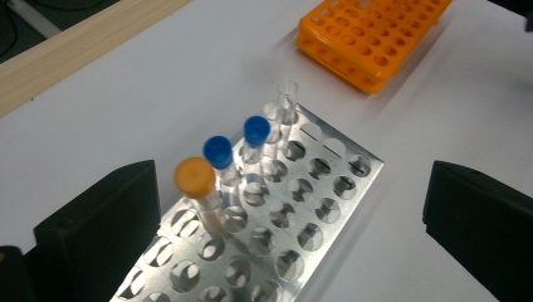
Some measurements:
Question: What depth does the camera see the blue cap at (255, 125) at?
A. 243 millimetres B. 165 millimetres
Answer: B.

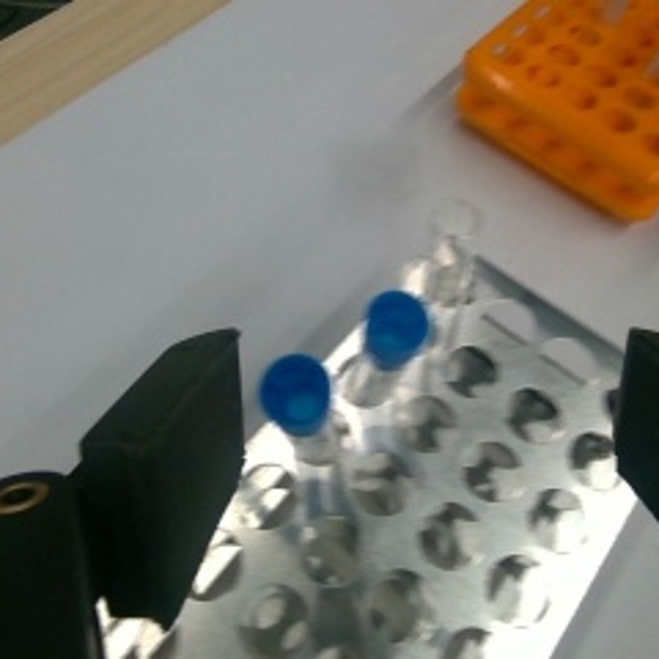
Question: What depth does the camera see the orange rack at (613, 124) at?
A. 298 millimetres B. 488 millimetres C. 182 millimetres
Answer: A.

